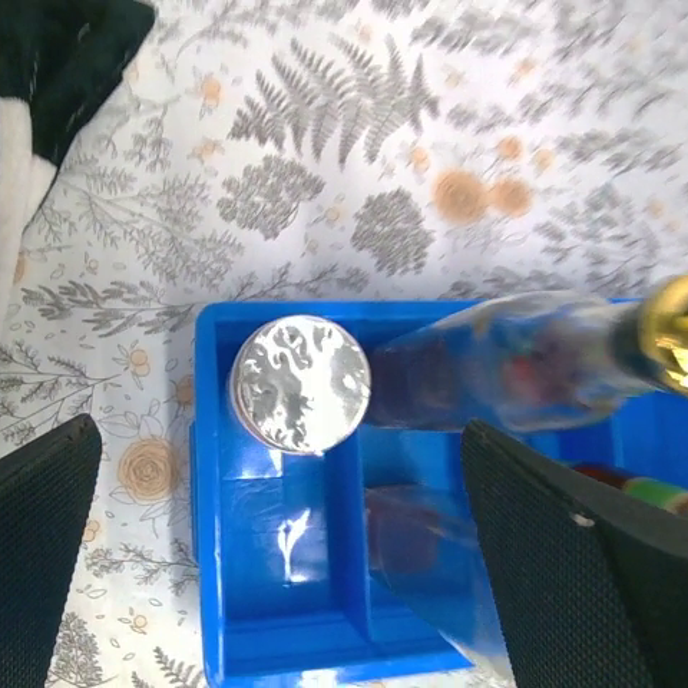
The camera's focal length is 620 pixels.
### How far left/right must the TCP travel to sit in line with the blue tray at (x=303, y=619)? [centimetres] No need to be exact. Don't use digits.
One centimetre right

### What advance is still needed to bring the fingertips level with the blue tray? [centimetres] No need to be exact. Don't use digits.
Four centimetres

